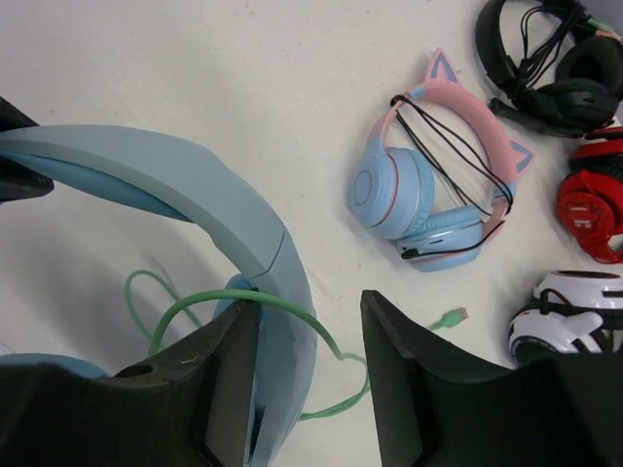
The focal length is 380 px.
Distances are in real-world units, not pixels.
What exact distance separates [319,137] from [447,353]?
32.4 cm

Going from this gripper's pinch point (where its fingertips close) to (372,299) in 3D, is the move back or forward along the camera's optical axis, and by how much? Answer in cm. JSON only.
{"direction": "back", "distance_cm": 1.9}

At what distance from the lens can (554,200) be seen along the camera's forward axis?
0.478 m

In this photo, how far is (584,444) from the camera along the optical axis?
32 millimetres

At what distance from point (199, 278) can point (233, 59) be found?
0.673 feet

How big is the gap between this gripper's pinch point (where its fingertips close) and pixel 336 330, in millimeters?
244

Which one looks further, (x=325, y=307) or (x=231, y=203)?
(x=325, y=307)

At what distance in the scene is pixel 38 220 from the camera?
30.3 centimetres

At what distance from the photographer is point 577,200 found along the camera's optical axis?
16.94 inches

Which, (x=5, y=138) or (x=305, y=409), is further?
(x=305, y=409)

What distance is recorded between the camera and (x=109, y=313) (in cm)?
31.8

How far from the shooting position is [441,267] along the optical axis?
1.158ft

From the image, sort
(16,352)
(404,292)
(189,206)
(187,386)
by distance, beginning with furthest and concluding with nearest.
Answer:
1. (404,292)
2. (16,352)
3. (189,206)
4. (187,386)

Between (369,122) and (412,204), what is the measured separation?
0.121 metres

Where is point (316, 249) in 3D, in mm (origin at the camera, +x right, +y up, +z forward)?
(0, -13, 377)

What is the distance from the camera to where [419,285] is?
41.3 centimetres

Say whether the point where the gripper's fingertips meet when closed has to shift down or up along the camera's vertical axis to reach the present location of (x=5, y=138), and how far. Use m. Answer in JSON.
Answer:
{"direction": "up", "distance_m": 0.056}

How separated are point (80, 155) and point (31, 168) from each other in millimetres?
23

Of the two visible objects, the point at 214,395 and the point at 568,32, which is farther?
the point at 568,32

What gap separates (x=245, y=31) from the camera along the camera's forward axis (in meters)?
0.360

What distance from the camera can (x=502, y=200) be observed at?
1.371ft

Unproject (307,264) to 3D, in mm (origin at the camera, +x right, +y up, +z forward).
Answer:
(-9, -27, 374)

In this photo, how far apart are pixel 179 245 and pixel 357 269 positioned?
0.173 meters

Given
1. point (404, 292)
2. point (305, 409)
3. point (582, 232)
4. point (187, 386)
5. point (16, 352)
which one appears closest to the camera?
point (187, 386)

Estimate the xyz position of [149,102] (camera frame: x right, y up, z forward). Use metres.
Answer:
(-0.146, 0.117, 0.332)

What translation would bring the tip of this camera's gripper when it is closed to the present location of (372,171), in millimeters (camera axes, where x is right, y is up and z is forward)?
(51, 80, 190)

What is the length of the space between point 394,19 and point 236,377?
430 millimetres
